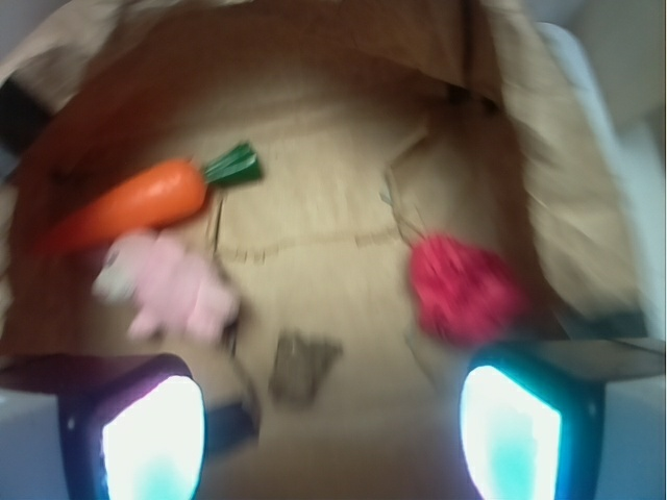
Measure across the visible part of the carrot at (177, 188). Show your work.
Real size ≈ 12.1 cm
Edge pixels: (46, 251), (255, 152)
Size in the image = √((255 − 46)² + (251 − 152)²) = 231 px
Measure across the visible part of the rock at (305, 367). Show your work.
Real size ≈ 3.6 cm
Edge pixels: (296, 407), (312, 336)
Size in the image = √((312 − 296)² + (407 − 336)²) = 73 px
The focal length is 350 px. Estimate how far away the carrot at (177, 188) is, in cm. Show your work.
Distance = focal length × real size / size in the image = 350 × 12.1 / 231 = 18.3 cm
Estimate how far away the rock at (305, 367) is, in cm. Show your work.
Distance = focal length × real size / size in the image = 350 × 3.6 / 73 = 17.3 cm
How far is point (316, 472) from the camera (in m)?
0.166
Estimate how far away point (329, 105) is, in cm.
19.7
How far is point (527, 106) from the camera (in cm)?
9.9
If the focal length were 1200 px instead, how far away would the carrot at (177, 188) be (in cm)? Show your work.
Distance = focal length × real size / size in the image = 1200 × 12.1 / 231 = 62.9 cm
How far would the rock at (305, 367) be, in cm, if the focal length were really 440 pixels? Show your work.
Distance = focal length × real size / size in the image = 440 × 3.6 / 73 = 21.7 cm
